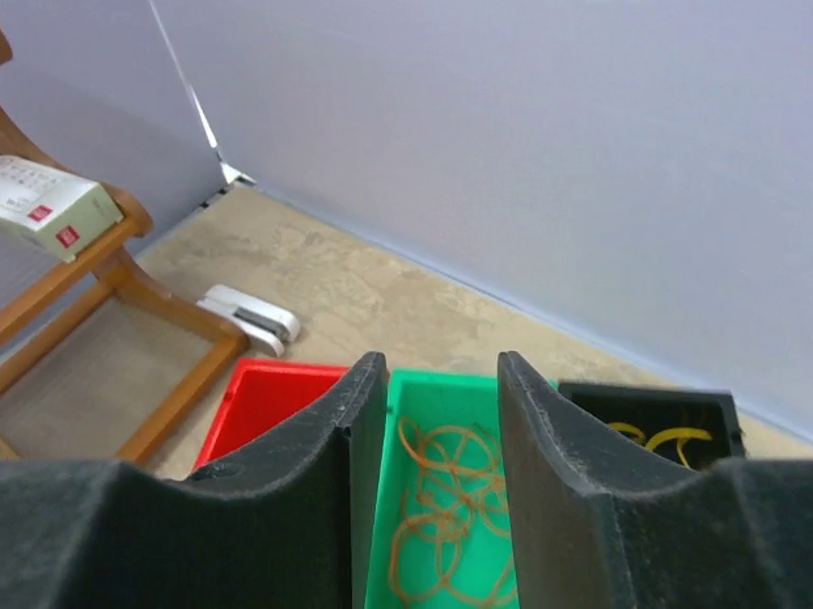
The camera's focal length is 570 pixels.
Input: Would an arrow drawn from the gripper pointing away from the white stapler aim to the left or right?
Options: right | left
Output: right
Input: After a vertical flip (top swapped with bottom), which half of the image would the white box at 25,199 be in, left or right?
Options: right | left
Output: left
